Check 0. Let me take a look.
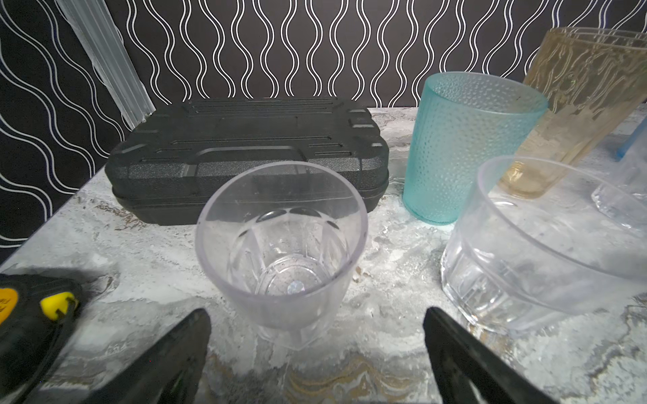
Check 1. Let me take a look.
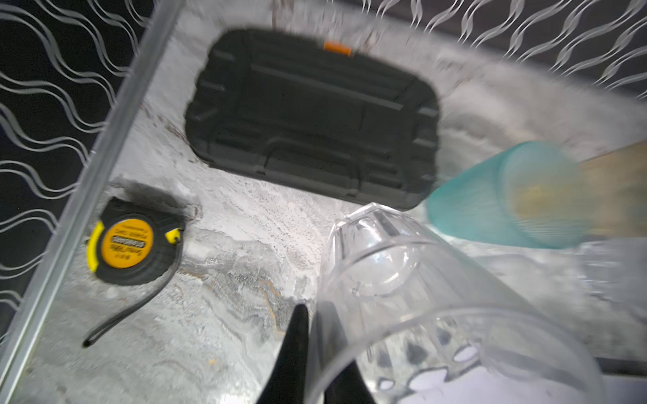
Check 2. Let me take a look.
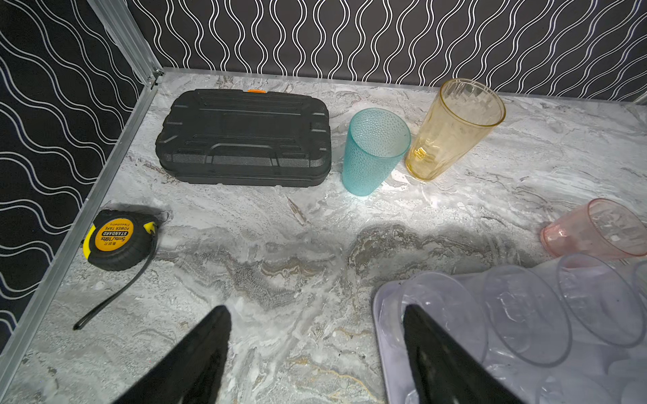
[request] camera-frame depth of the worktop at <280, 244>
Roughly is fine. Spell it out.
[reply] Thirty-two centimetres
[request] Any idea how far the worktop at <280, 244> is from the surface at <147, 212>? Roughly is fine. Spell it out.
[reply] Twenty centimetres
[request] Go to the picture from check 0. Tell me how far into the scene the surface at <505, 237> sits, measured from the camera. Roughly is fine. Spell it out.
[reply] Twelve centimetres
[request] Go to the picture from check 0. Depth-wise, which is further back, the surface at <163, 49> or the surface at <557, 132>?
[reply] The surface at <163, 49>
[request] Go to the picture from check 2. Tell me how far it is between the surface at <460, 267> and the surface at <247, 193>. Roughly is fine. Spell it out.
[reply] Thirty-three centimetres
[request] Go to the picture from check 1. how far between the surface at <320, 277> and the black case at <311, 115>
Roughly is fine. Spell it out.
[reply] Sixteen centimetres
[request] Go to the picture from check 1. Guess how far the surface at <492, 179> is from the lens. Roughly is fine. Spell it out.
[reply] Eighteen centimetres
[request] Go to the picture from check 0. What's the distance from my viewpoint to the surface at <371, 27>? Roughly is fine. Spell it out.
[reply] Thirty-nine centimetres
